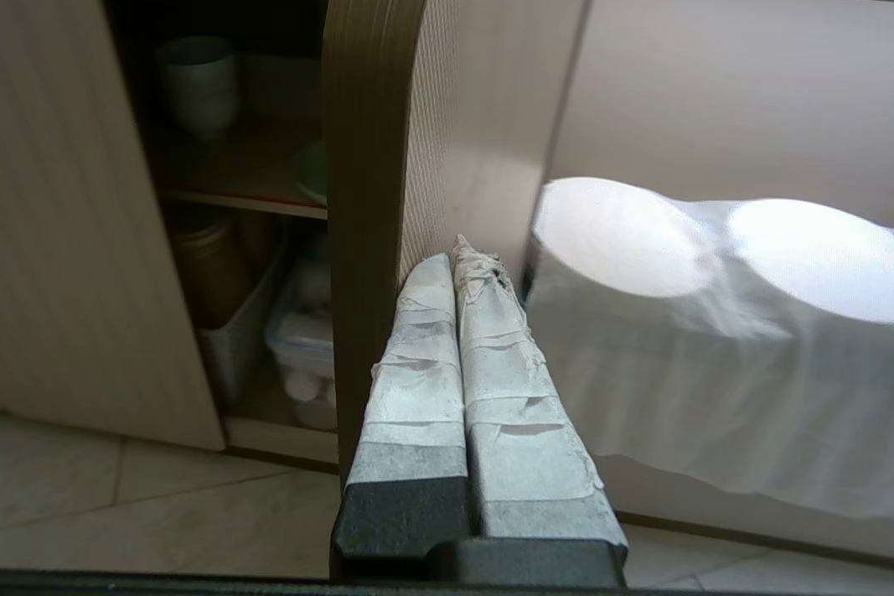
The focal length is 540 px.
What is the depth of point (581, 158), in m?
0.873
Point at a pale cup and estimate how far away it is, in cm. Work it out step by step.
Location: (198, 81)
Edges: (192, 36), (212, 137)
Apparent size = √((212 - 192)² + (137 - 36)²) = 103 px
Actual size ≈ 14.3 cm
Depth = focal length · actual size / apparent size = 540 · 14.3 / 103 = 75.0 cm
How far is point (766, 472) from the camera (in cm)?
77.0
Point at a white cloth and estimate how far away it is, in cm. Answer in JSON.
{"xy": [724, 344], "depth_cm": 63.5}
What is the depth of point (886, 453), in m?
0.705
